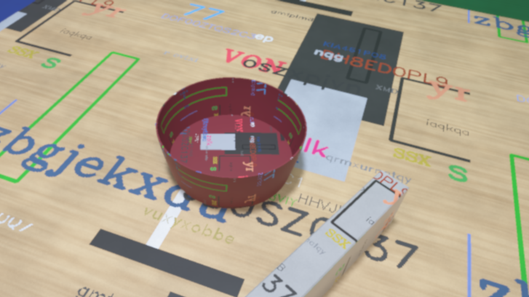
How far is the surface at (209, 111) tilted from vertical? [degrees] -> Around 11 degrees.
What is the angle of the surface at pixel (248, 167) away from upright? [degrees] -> Around 90 degrees.
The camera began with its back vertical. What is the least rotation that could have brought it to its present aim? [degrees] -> Around 44 degrees.
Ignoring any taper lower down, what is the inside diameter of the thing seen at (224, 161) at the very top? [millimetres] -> Around 106 mm.
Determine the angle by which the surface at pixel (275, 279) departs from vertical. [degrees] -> Around 90 degrees.
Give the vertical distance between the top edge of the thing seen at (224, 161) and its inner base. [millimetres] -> Around 34 mm.
